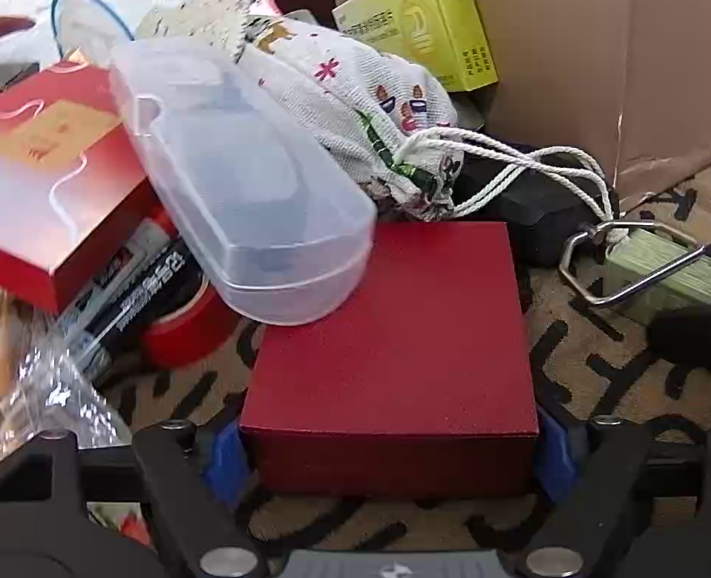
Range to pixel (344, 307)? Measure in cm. Roughly 14 cm.
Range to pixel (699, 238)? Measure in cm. Roughly 19 cm.
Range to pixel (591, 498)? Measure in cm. Roughly 7 cm.
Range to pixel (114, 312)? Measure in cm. Roughly 16 cm.
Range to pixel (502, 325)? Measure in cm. Roughly 14 cm.
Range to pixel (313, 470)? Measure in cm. Roughly 13 cm.
